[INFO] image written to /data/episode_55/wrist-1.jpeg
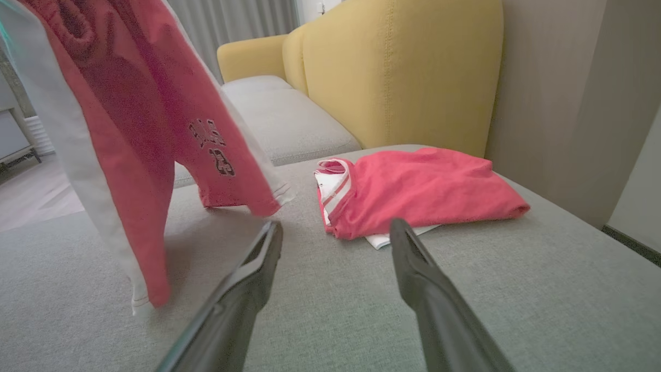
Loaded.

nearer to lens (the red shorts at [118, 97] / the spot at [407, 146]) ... The red shorts at [118, 97].
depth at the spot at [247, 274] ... 76 mm.
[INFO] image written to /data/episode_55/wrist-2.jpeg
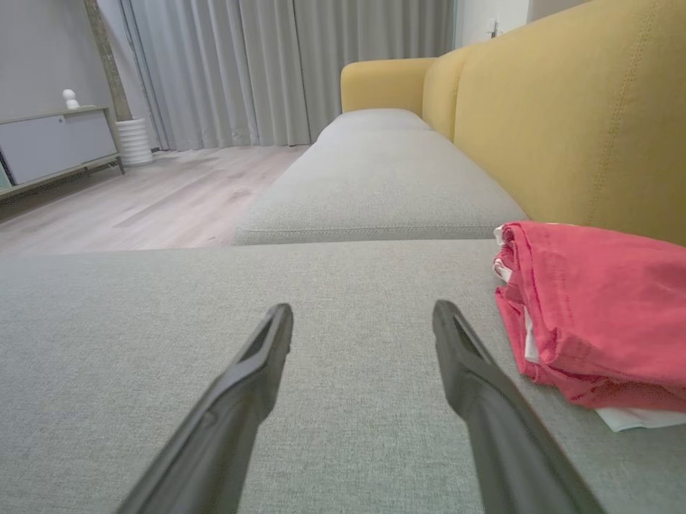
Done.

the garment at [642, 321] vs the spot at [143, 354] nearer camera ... The garment at [642, 321].
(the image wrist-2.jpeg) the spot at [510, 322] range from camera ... 249 mm.
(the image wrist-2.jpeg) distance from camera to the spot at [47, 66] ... 2468 mm.
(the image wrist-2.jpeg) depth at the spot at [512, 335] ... 238 mm.
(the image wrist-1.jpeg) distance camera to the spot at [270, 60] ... 2564 mm.
